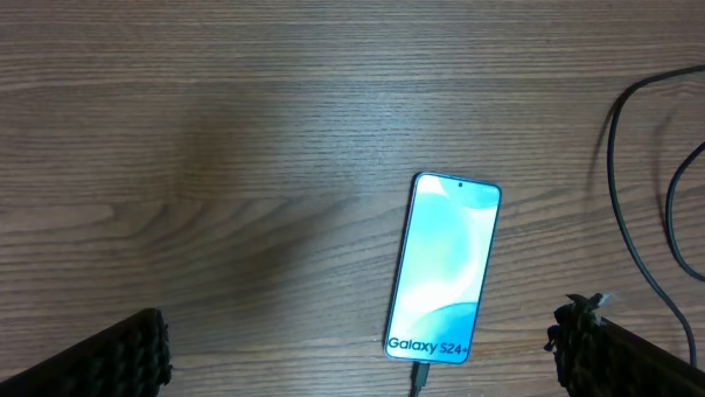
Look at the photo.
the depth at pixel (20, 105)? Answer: 10.5 inches
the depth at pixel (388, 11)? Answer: 11.6 inches
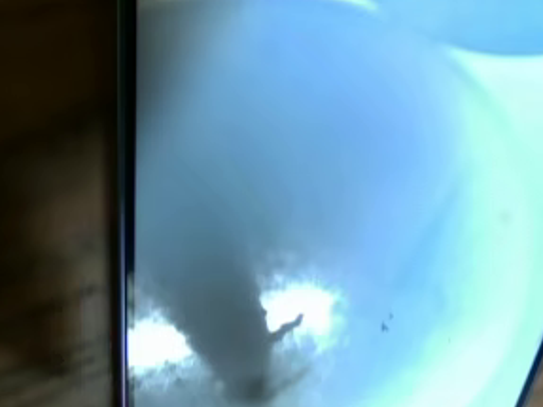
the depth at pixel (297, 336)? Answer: 4.2 inches
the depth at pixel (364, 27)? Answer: 3.5 inches
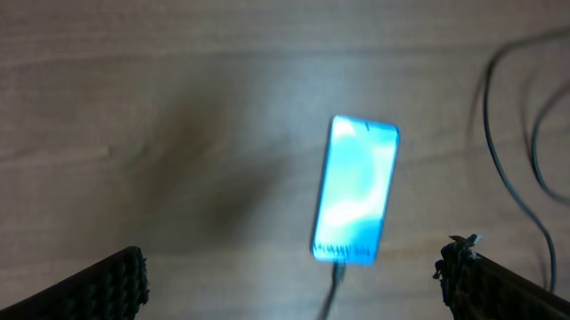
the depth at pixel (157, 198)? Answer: 12.0 inches
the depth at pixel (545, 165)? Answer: 13.5 inches
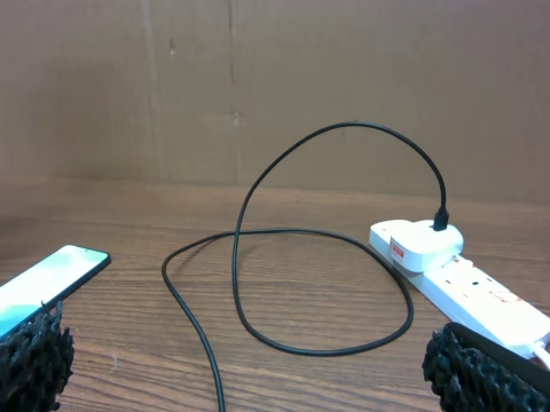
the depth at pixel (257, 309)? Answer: 14.5 inches
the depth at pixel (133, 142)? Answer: 25.7 inches
